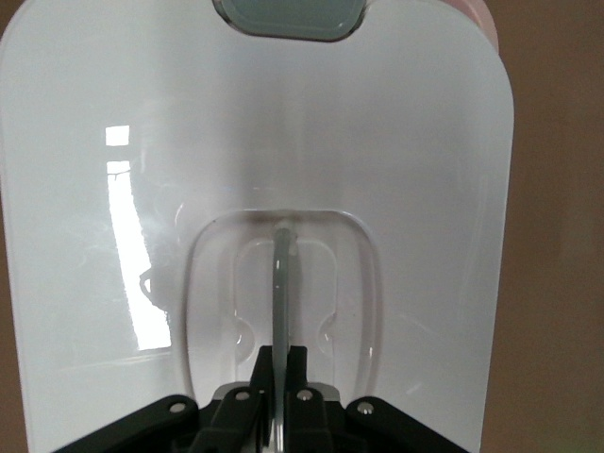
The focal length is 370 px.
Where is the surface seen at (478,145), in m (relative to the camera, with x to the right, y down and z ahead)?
(0.109, -0.053, 0.228)

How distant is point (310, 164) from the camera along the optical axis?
0.212m

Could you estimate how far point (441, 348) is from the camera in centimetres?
24.4

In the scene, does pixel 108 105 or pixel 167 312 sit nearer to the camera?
pixel 108 105

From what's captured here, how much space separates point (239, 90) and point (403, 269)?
14.5 cm

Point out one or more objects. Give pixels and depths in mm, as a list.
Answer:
- grey clip [288,14]: 185 mm

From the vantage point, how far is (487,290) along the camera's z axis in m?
0.244

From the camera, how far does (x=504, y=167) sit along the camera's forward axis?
23.4 centimetres

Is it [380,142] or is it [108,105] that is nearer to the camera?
[108,105]

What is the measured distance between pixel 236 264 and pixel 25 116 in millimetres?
128

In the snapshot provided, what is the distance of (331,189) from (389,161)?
0.038 m

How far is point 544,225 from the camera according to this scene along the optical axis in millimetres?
402

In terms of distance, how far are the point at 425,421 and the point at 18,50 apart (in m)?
0.319

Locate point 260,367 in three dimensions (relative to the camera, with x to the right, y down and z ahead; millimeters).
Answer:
(-17, 53, 140)

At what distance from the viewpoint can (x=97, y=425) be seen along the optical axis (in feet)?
0.681

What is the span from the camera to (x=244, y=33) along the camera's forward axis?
0.637ft

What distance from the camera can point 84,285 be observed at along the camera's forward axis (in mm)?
199
